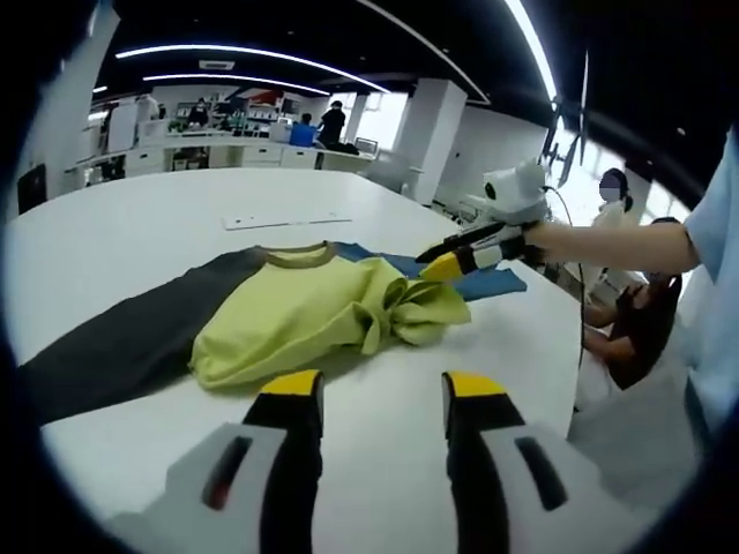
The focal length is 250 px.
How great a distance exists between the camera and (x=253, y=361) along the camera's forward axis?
0.562 feet

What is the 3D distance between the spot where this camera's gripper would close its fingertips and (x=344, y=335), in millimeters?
93

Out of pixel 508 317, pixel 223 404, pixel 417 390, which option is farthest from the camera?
pixel 508 317

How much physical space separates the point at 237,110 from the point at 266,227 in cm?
570.8

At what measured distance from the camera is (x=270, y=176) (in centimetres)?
76.2

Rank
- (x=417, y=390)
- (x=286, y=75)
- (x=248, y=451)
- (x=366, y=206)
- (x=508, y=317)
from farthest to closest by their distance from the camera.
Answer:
(x=286, y=75) > (x=366, y=206) > (x=508, y=317) > (x=417, y=390) > (x=248, y=451)

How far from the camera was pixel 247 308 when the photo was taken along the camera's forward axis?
231 mm

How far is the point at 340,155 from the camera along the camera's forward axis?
2720mm

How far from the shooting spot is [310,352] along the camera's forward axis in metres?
0.189

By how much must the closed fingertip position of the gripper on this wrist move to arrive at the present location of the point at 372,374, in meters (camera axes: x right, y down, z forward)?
(-0.005, 0.047, 0.090)

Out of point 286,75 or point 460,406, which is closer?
point 460,406

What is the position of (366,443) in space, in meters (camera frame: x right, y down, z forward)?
(-0.011, 0.132, 0.151)

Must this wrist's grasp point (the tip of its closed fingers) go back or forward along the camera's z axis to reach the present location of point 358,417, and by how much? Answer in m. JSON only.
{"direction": "forward", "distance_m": 0.046}

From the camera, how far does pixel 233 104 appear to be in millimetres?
3710

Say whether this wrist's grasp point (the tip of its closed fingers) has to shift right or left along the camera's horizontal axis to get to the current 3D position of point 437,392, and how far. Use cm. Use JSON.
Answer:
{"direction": "right", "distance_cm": 5.7}

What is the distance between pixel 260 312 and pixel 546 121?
5508 mm

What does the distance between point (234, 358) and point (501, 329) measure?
352mm

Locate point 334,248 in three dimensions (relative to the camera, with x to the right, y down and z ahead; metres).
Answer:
(-0.076, -0.036, 0.395)

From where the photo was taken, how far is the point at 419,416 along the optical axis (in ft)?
0.604

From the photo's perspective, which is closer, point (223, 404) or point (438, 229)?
point (223, 404)

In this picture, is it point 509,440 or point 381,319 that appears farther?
point 381,319

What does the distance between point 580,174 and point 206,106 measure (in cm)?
778.8

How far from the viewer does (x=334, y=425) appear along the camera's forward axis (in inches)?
6.24

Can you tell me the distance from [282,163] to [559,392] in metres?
2.500

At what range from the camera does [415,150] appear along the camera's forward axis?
4043 millimetres

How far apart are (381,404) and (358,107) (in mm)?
7051

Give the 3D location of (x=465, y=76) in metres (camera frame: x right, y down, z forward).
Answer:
(1.455, -3.307, 2.979)
